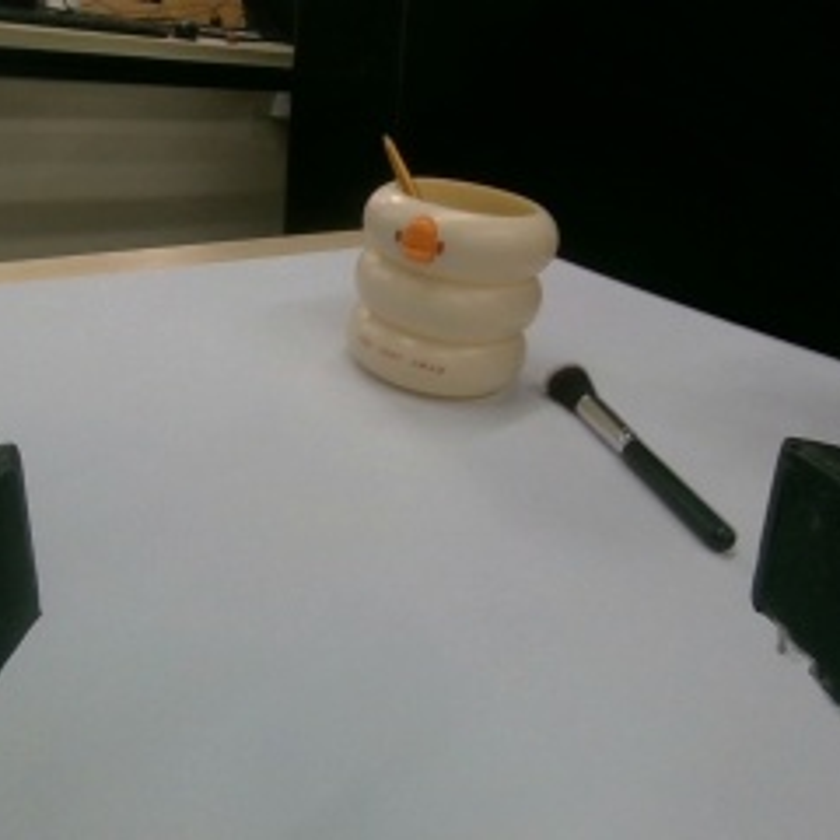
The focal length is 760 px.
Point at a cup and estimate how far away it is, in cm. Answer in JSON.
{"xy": [460, 239], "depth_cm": 36.3}
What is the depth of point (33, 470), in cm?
30.4
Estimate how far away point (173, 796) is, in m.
0.19
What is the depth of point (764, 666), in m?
0.26
